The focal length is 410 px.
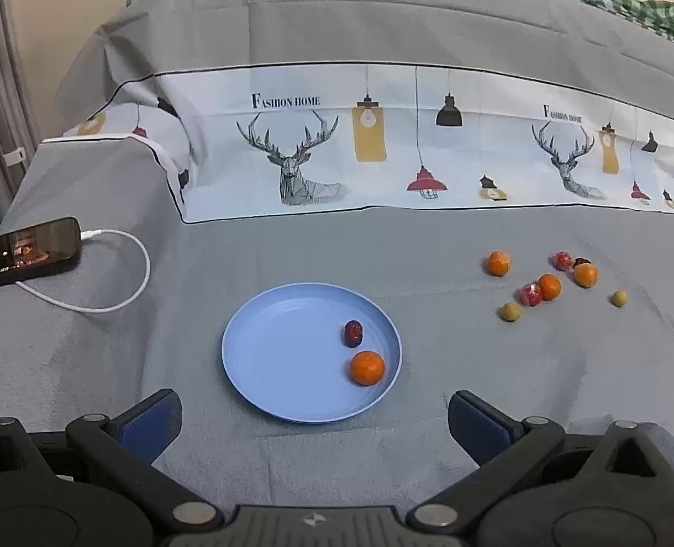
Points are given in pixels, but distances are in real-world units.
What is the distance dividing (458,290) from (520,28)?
1.942 ft

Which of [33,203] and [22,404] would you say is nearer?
[22,404]

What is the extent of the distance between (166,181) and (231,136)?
0.17 meters

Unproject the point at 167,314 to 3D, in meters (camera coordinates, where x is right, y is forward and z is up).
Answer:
(-0.215, 0.489, -0.051)

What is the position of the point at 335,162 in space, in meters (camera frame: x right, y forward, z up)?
(-0.003, 0.743, 0.206)

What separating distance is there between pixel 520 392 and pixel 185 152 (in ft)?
2.06

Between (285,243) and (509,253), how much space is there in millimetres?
356

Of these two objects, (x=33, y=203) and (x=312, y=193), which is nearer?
(x=33, y=203)

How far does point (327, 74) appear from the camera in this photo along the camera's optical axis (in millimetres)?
698

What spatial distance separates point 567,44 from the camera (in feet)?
2.29

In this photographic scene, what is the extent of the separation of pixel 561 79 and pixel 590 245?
386 mm

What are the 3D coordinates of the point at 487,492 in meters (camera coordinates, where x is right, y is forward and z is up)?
(0.028, 0.064, -0.039)

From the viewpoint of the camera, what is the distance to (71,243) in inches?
13.02

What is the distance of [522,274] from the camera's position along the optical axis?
0.59m

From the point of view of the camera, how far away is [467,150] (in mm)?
777

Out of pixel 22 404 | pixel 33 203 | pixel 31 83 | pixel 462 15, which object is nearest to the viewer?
pixel 22 404

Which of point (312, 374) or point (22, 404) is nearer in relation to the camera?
point (22, 404)

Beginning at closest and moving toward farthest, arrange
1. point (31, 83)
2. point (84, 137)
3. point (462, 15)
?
point (84, 137), point (462, 15), point (31, 83)

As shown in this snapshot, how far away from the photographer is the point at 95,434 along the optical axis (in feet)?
0.26

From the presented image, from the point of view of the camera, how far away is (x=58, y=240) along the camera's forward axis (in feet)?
1.08

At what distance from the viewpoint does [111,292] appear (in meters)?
0.35

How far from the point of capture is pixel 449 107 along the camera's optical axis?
2.441ft

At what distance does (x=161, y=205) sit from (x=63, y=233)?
8.17 inches
